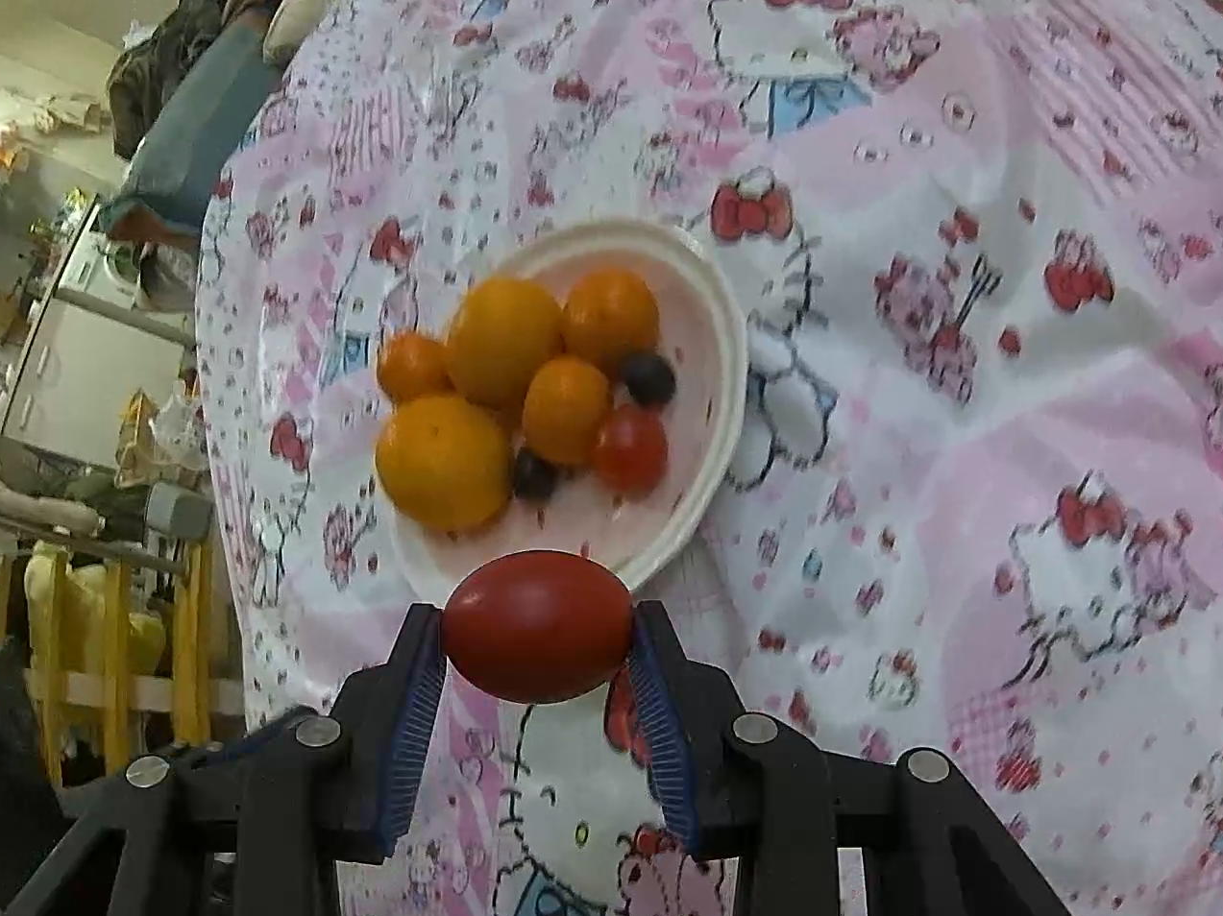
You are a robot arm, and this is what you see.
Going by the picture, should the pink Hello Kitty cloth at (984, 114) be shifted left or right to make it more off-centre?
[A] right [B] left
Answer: A
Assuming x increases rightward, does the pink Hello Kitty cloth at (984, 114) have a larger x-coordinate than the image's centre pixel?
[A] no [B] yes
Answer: B
